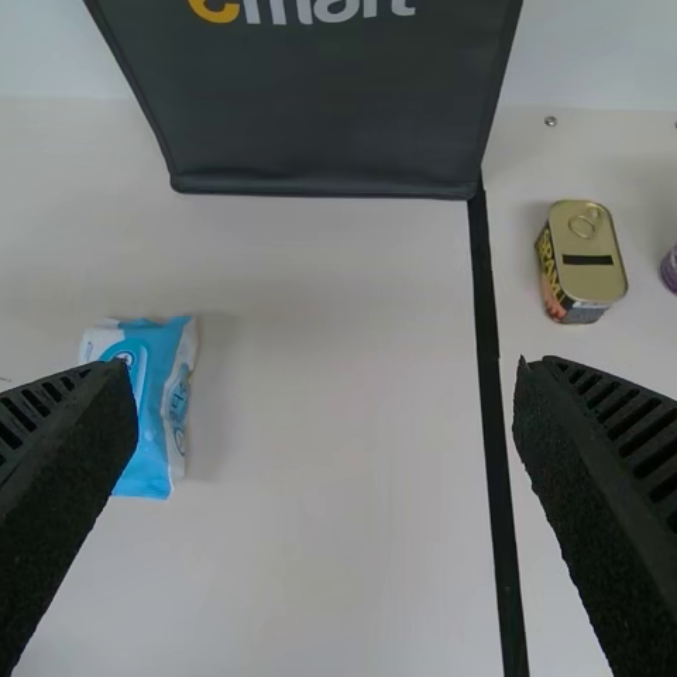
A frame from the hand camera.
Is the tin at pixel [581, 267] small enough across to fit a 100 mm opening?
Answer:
yes
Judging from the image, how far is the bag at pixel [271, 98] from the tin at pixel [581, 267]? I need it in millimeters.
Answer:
approximately 290 mm
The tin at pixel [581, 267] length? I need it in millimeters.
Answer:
approximately 109 mm
